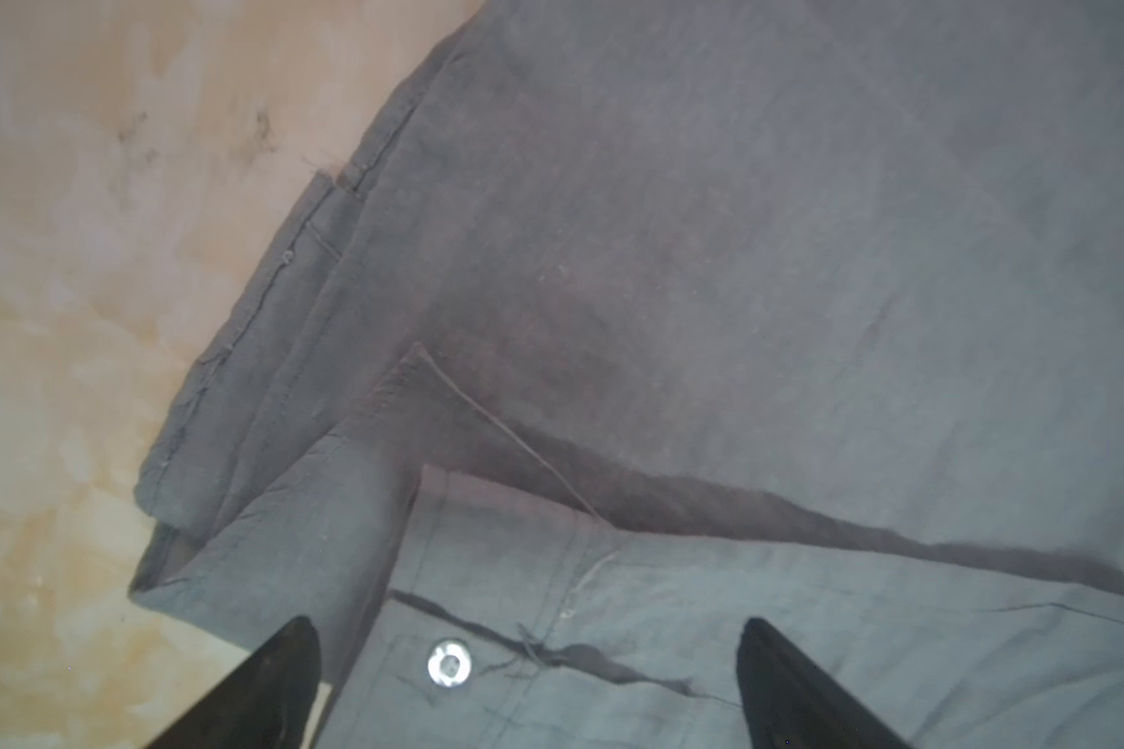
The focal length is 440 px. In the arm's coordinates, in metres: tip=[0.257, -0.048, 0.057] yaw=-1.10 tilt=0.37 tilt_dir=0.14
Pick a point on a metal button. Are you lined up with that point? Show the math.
Metal button: at (449, 662)
Spot straight below the gripper: (502, 551)
Offset right in the picture ≈ -0.017 m
Offset up in the picture ≈ -0.034 m
Picture right, in the arm's axes = (cos(yaw), sin(yaw)) = (cos(-1.10), sin(-1.10)) = (0.454, -0.891)
Picture up, in the arm's axes = (-sin(yaw), cos(yaw)) = (0.891, 0.454)
Move = offset right × picture right + offset up × picture up = -0.017 × (0.454, -0.891) + (-0.034) × (0.891, 0.454) = (-0.038, 0.000) m
Target = tip + move = (0.257, -0.048) + (-0.038, 0.000) = (0.219, -0.048) m
Length of the move = √((-0.038)² + 0.000²) = 0.038 m
Lined up (within 0.02 m)? 0.038 ≥ 0.02, so no
